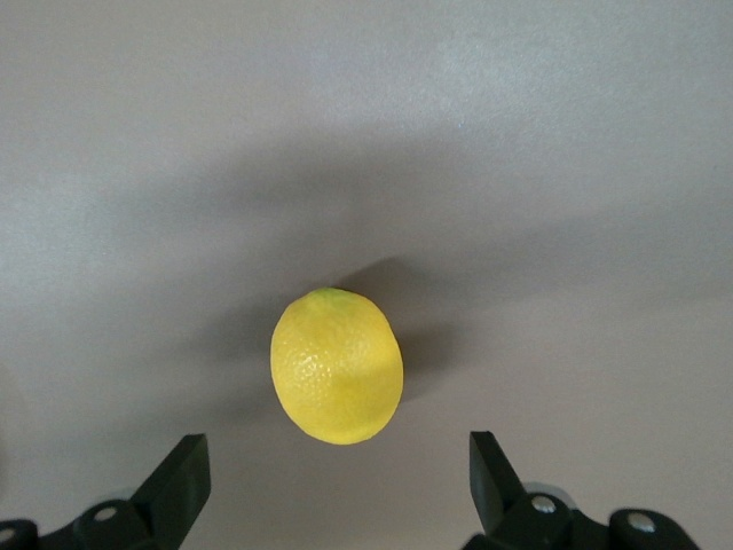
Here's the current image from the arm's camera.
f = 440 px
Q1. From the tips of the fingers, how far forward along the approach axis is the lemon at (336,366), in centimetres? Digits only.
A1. 4.0

